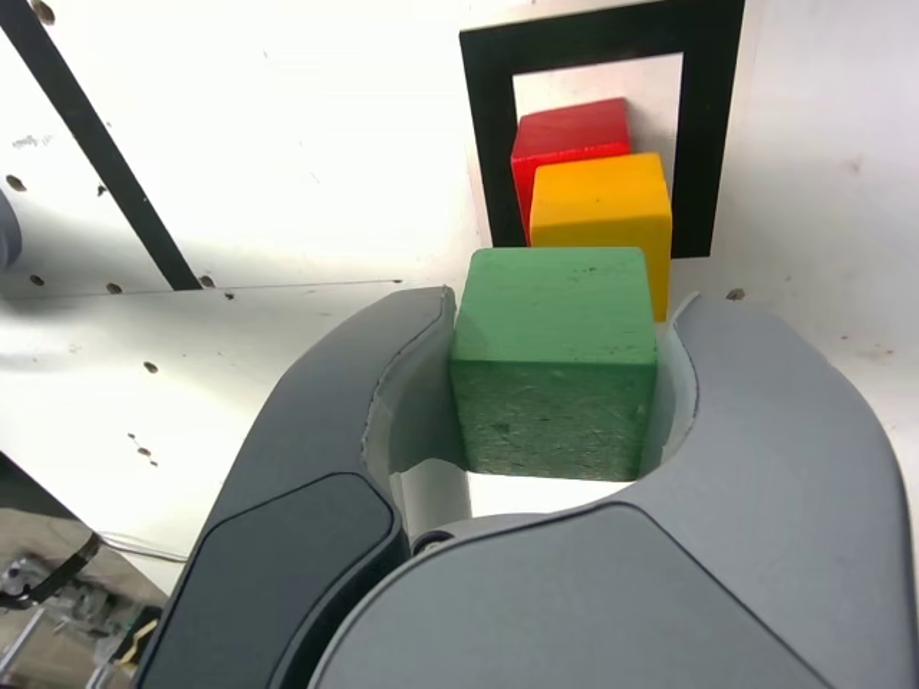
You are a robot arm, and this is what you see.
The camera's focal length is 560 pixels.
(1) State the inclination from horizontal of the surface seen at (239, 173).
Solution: 0 deg.
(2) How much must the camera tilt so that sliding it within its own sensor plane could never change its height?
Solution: 44 deg.
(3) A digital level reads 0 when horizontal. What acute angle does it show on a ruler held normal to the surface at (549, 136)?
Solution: 0 deg.
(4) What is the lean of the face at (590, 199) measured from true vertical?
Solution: 3 deg.
